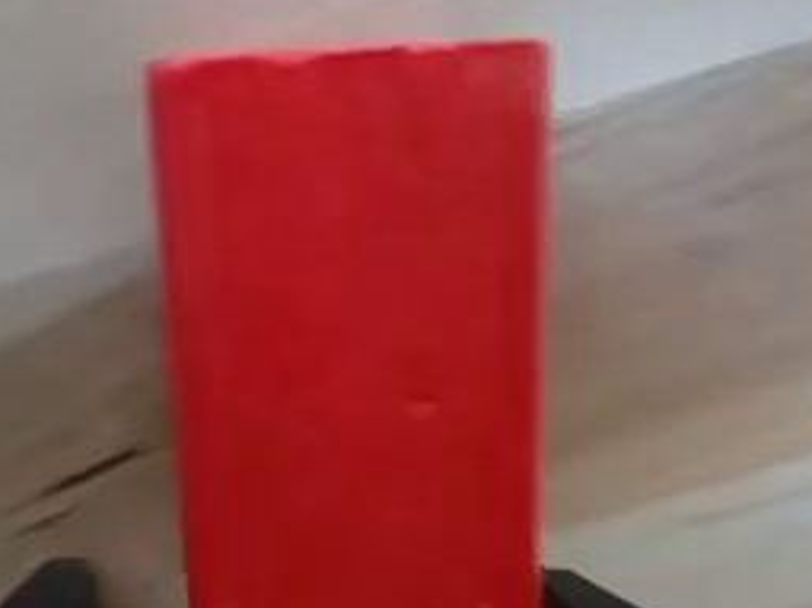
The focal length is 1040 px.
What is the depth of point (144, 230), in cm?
10.3
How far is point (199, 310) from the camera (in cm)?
8.0
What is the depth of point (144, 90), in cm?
9.9
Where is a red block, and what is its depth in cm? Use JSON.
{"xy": [348, 160], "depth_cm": 7.7}
